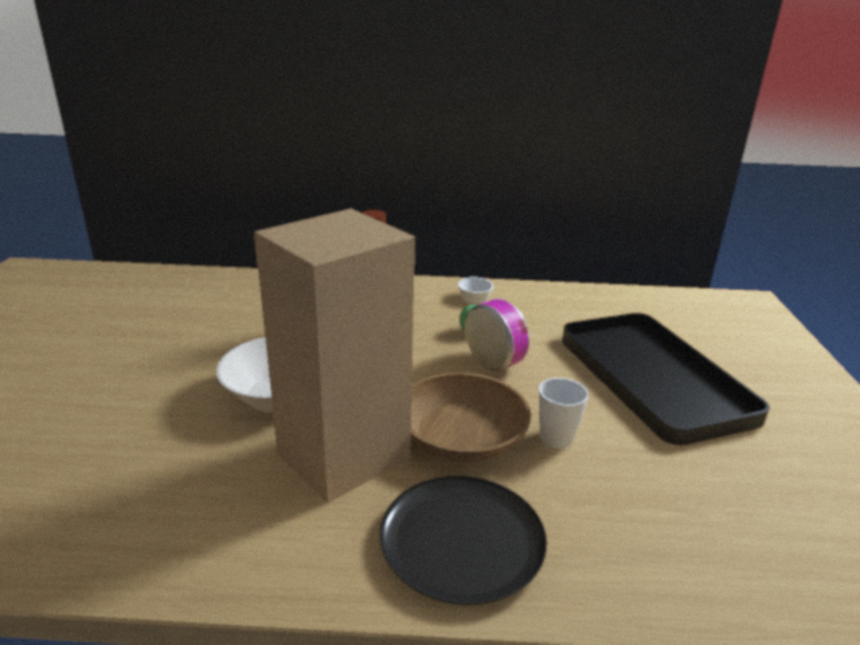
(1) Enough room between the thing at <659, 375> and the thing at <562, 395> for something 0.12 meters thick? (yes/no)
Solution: No
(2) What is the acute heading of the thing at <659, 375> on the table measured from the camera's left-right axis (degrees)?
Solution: 71 deg
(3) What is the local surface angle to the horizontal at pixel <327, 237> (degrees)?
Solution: 0 deg
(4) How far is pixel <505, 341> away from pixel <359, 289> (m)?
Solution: 0.28 meters
